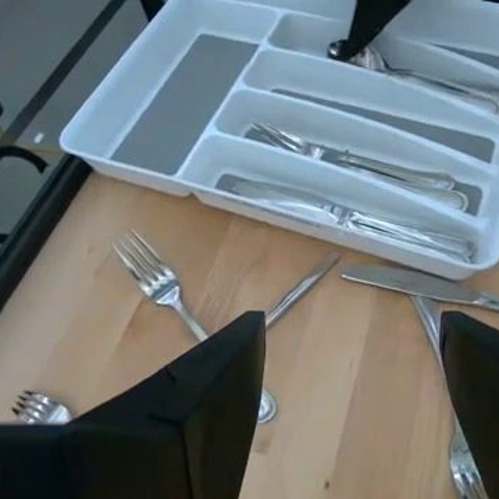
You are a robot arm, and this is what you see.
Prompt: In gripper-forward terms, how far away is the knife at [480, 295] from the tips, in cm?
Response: 22.7 cm

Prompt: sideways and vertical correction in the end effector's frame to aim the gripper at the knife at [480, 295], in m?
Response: Right: 0.118 m, down: 0.096 m

